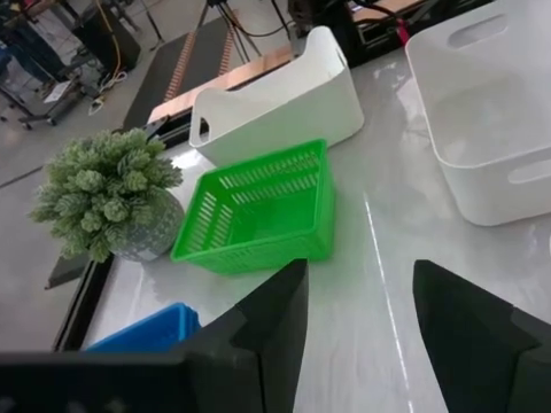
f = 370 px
Input: If the gripper were to line up with the white basket at (295, 108), would it shift left or right?
Output: Left.
Input: Would moving the gripper 7.7 cm in its pointing direction leave it still before the blue basket at (149, 336)?
Output: Yep.
Input: How far does the TCP still need to travel forward to reach the level of the small potted plant in cm? Round it.
Output: Approximately 24 cm.
